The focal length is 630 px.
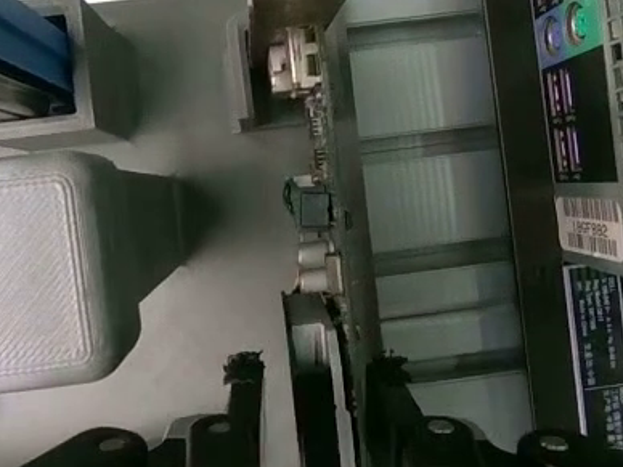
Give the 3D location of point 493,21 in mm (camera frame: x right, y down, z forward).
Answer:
(59, -69, 204)

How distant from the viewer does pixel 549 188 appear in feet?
0.686

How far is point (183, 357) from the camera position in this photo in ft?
0.712

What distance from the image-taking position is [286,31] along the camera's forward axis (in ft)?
0.439

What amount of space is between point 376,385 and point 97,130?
0.345 feet

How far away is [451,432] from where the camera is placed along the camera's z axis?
0.109 metres

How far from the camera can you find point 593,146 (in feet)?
0.599

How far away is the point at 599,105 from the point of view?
0.575ft

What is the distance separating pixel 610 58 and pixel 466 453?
0.117 m

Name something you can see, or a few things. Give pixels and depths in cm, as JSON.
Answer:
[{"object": "gpu", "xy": [326, 445], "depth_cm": 14.2}, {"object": "grey printed block", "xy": [12, 267], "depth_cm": 7.4}]

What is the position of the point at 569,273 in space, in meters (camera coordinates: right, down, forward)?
(0.084, 0.013, 0.212)

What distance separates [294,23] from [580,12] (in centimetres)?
9.4

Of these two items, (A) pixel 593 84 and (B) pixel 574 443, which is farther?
(A) pixel 593 84

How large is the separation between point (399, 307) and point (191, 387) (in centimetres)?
7.7

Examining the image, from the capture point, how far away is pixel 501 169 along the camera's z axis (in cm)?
22.2

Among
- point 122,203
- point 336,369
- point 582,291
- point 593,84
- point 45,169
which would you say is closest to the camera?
point 45,169

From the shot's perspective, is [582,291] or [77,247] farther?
[582,291]

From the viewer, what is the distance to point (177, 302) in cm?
21.6
